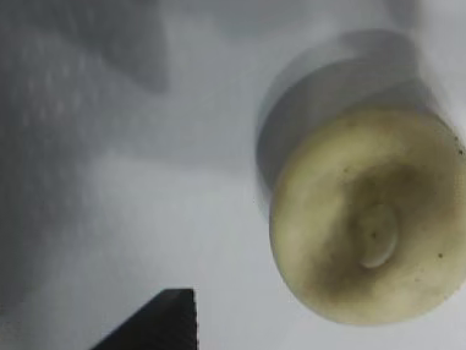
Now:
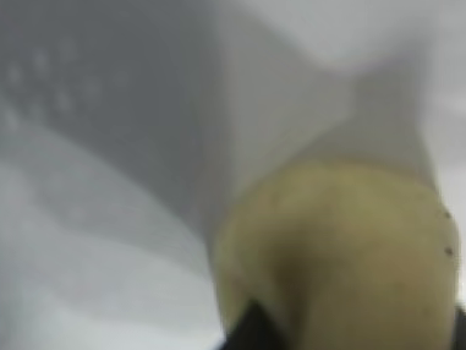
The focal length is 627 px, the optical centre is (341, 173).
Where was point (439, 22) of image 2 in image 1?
[451, 27]
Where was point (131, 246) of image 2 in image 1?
[229, 167]
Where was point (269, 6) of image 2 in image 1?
[342, 9]
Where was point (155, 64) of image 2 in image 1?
[263, 42]
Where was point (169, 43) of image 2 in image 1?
[274, 29]
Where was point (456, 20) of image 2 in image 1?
[462, 26]
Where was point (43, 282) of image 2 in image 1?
[164, 189]
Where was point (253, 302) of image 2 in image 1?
on the gripper
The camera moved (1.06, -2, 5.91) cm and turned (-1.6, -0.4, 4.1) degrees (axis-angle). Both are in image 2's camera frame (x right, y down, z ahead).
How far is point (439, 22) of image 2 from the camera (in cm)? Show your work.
In image 1: (451, 27)
Lens distortion: small
With the camera's turn undone = (451, 27) rotated by (1.6, 0.4, -4.1) degrees = (445, 1)
Parallax in y = 1 - 22 = -21 px
Pixels from centre = 1 - 173 = -172 px
Depth = (focal length * move down - pixels from centre * move ahead) / parallax = (627 * (-2) - (-172) * 5.91) / (-21) = (-1254 - (-1016.52)) / (-21) = -237.48 / (-21) = 11.3 cm
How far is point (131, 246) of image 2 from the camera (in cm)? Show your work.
In image 1: (229, 167)
Lens distortion: small
With the camera's turn undone = (229, 167) rotated by (1.6, 0.4, -4.1) degrees = (233, 157)
Parallax in x = 233 - 131 = 102 px
Pixels from centre = 233 - 341 = -108 px
Depth = (focal length * move right - pixels from centre * move ahead) / parallax = (627 * 1.06 - (-108) * 5.91) / 102 = (664.62 - (-638.28)) / 102 = 1302.9 / 102 = 12.8 cm
